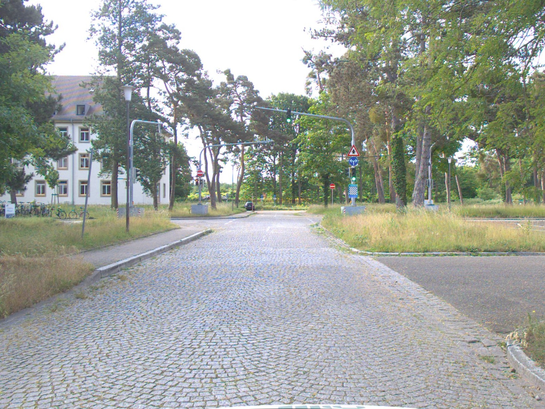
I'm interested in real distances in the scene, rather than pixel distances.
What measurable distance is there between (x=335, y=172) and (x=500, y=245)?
164ft

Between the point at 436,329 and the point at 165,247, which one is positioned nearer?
the point at 436,329

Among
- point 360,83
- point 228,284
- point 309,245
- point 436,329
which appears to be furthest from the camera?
point 360,83

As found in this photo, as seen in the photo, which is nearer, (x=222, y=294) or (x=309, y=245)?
(x=222, y=294)

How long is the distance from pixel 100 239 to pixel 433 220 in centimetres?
1197

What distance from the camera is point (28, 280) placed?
8909mm

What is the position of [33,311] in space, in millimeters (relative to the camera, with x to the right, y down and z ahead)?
(-3569, 1526, 8374)

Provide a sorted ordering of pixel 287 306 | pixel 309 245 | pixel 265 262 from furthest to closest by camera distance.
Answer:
1. pixel 309 245
2. pixel 265 262
3. pixel 287 306

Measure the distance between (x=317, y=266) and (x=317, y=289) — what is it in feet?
10.5

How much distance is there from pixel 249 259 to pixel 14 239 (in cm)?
644

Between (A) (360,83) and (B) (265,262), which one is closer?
(B) (265,262)

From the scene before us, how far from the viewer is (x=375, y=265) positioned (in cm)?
1369

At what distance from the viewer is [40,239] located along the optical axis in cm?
1510

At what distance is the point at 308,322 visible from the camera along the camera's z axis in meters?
7.22

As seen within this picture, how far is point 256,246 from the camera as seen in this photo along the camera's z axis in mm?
18113

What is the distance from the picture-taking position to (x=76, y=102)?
7982 cm

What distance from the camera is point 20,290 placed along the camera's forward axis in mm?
8525

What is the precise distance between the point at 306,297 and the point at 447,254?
8.49 m

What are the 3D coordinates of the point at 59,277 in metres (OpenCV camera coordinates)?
(-3.75, 1.22, 9.87)

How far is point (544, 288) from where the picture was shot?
9.45m

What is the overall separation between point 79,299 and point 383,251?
32.7 feet

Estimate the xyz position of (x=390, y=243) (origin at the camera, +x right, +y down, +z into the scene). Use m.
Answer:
(3.68, 1.16, 16.97)

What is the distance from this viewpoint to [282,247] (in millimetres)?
17977
